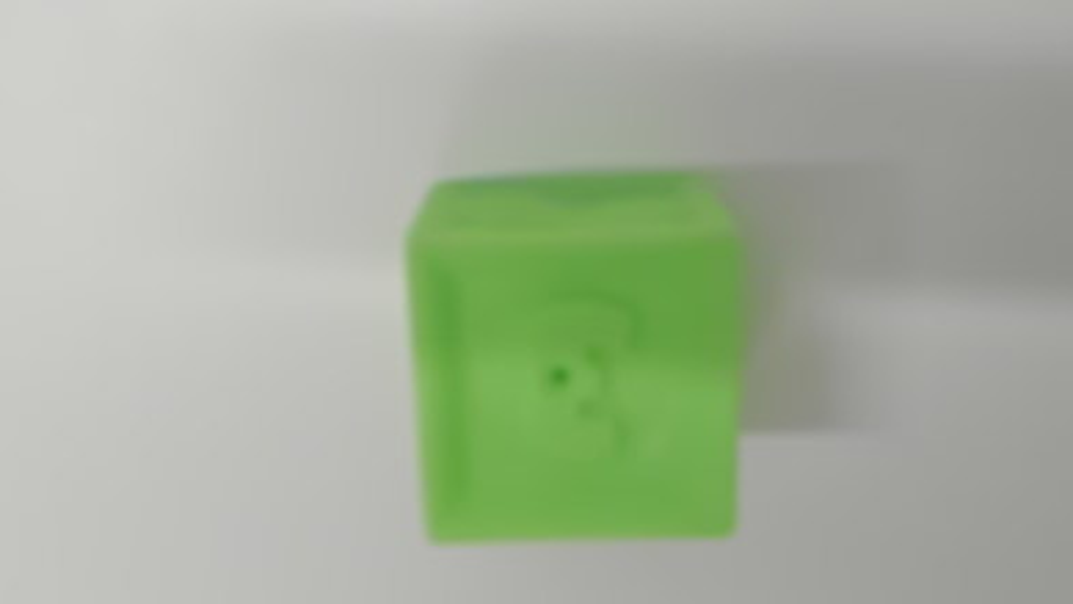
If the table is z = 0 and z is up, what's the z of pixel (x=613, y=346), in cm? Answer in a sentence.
Its height is 5.0 cm.
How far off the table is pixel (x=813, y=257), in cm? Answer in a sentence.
It's 0.0 cm up.
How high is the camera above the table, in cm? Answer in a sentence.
The camera is at 27.1 cm.
